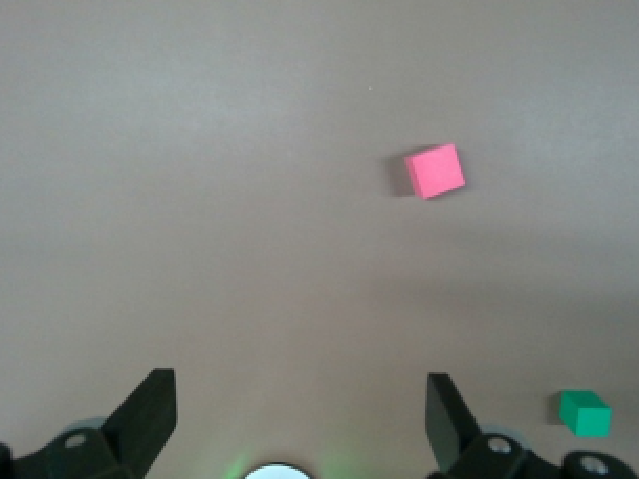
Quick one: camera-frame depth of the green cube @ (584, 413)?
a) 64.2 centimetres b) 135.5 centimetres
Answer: a) 64.2 centimetres
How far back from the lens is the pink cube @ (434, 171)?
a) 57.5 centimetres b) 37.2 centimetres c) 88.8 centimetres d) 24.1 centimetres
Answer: a) 57.5 centimetres
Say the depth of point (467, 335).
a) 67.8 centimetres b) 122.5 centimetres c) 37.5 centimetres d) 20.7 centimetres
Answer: a) 67.8 centimetres
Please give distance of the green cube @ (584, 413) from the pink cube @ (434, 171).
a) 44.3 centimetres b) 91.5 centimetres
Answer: a) 44.3 centimetres
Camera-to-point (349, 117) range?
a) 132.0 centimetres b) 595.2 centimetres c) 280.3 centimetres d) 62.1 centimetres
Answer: d) 62.1 centimetres
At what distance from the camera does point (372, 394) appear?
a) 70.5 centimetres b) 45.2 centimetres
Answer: a) 70.5 centimetres
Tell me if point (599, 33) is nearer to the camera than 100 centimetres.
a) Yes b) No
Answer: a) Yes
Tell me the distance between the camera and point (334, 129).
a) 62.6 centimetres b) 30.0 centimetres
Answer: a) 62.6 centimetres
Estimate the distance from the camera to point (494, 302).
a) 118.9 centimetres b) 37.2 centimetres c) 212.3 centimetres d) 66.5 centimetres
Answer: d) 66.5 centimetres
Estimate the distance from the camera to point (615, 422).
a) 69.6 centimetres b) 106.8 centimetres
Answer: a) 69.6 centimetres
